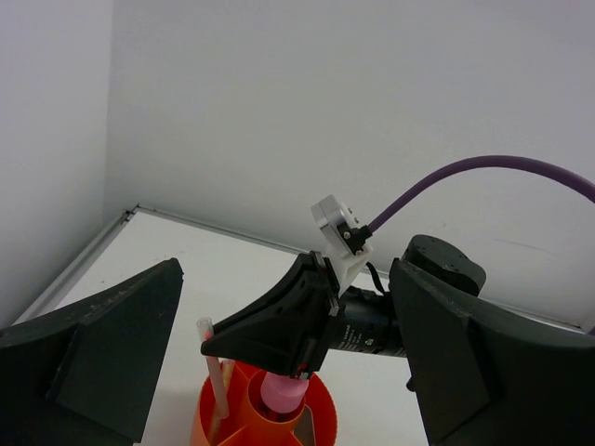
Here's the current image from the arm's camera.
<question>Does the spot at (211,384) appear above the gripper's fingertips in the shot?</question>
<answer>no</answer>
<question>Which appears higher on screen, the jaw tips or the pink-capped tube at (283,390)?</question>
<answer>the jaw tips</answer>
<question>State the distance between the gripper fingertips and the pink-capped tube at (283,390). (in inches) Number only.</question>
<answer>9.3</answer>
